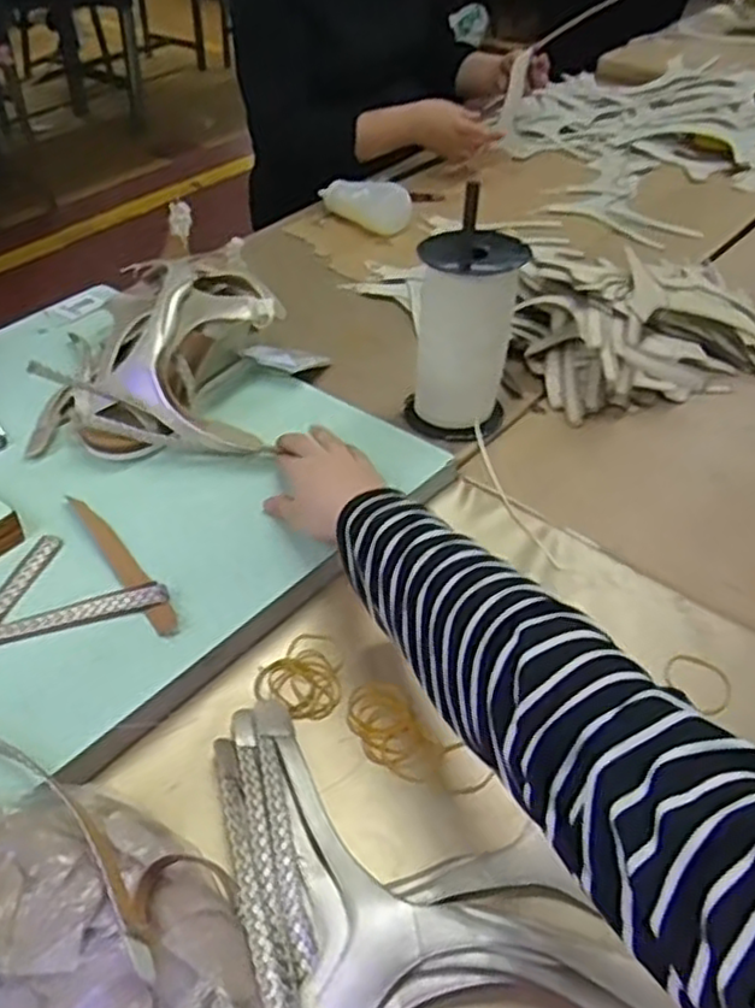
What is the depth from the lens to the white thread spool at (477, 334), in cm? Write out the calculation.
Edge pixels: (480, 229), (435, 434)
True size across the line of sight ≈ 19.8 cm
Size in pixels = √((480 - 435)² + (434 - 229)²) = 210 px
Focal length ≈ 810 px
Distance from the camera = focal length × true size / size in pixels = 810 × 19.8 / 210 = 76.4 cm
